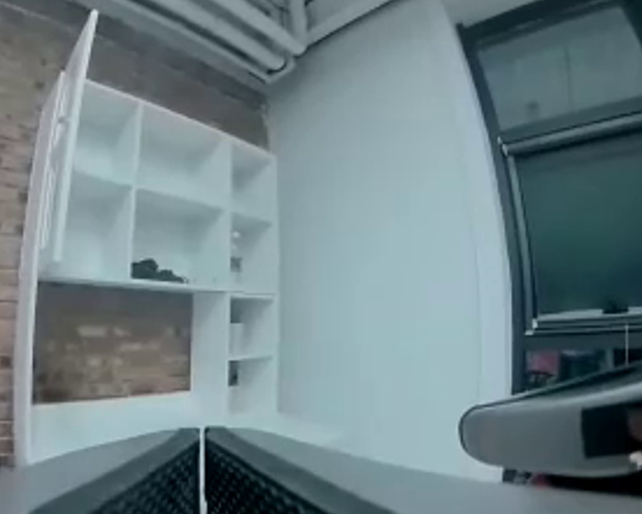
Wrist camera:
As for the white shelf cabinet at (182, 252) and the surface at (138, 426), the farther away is the white shelf cabinet at (182, 252).
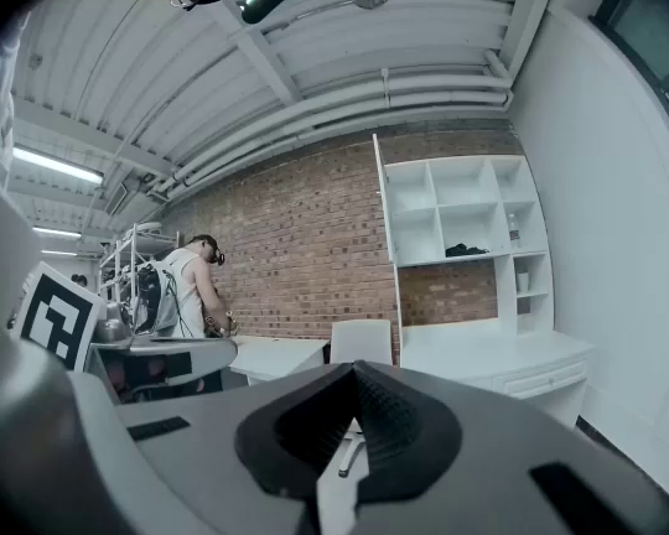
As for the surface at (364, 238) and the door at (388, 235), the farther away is the surface at (364, 238).
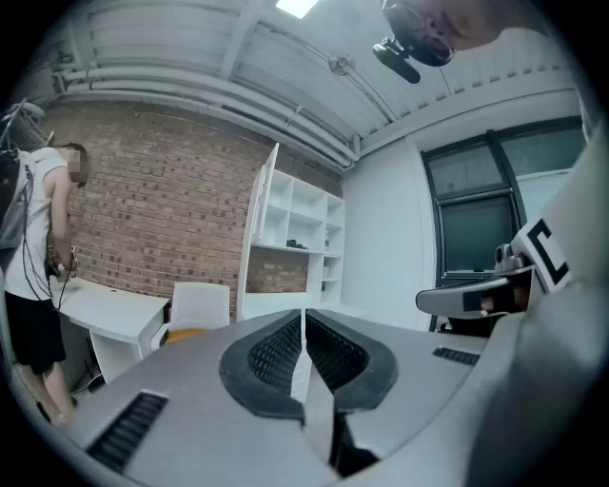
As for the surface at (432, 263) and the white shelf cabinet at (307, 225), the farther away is the white shelf cabinet at (307, 225).
